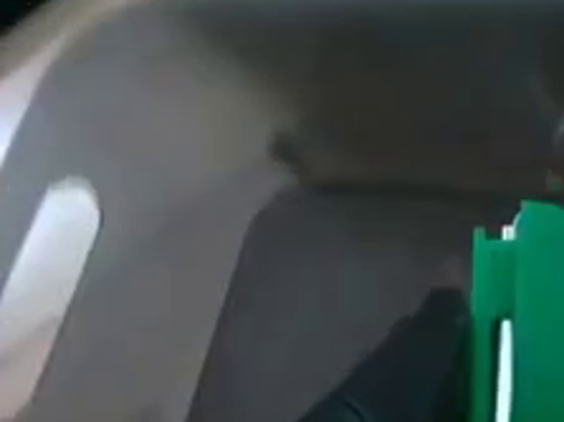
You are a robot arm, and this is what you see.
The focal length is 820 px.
the spot at (218,355) z-depth: 25.5 cm.
the spot at (383,31) z-depth: 20.3 cm.
the spot at (302,375) z-depth: 24.0 cm.
